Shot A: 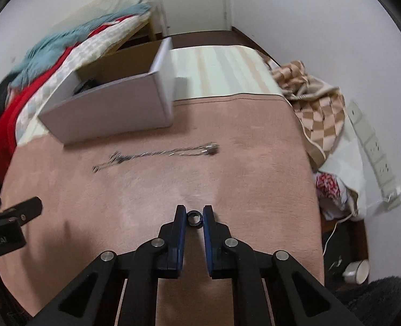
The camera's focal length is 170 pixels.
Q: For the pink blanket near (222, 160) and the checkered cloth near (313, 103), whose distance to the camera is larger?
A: checkered cloth
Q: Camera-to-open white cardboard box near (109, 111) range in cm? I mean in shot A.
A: 15.0
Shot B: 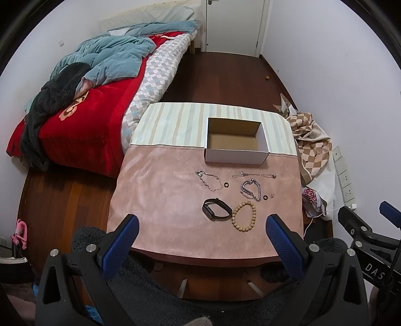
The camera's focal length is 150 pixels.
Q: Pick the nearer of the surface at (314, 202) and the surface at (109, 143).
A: surface at (109, 143)
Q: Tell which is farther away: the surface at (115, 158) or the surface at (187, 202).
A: surface at (115, 158)
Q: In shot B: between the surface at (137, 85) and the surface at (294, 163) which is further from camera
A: surface at (137, 85)
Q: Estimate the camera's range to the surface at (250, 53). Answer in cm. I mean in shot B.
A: 180.7
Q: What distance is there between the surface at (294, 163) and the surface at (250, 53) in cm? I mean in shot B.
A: 229.8
